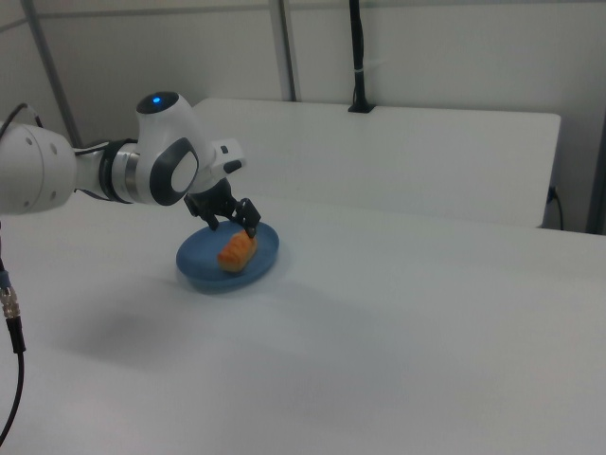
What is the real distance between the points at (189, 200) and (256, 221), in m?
0.137
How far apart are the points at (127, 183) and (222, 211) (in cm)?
23.7
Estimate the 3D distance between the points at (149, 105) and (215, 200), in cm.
21.9
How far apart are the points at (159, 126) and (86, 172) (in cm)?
13.3
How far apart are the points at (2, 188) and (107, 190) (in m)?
0.288
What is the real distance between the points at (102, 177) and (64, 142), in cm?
20.1
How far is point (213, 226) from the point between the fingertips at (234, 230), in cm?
4.5
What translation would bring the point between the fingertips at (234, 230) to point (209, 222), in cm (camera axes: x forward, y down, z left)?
-0.6, -1.7, 4.9
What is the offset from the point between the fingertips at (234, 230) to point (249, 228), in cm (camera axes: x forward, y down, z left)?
-4.9, -0.4, -3.5
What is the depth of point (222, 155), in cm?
100.1
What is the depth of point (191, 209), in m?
1.134
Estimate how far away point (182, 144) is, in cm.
90.1
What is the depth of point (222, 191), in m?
1.042
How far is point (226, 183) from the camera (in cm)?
105.6
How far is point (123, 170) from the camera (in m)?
0.881
